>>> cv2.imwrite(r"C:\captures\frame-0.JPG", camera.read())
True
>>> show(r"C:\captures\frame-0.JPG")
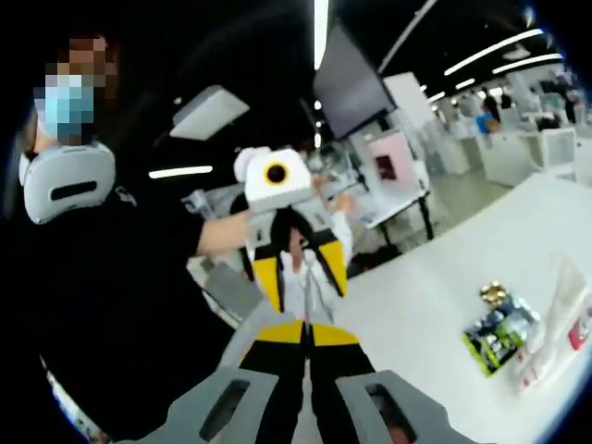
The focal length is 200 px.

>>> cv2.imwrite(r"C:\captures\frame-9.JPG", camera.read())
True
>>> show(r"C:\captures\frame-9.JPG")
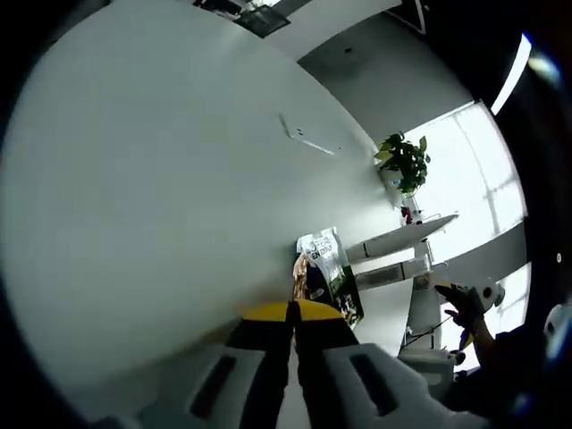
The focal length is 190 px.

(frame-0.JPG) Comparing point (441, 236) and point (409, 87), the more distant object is point (409, 87).
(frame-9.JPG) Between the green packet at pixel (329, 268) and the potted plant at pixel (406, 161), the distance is 0.91 m.
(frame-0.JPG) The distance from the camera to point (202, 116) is 2.00 m.
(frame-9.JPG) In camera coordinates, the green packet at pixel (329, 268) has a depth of 0.23 m.
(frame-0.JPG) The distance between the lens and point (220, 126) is 2.55 m.
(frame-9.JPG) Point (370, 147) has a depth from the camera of 1.21 m.
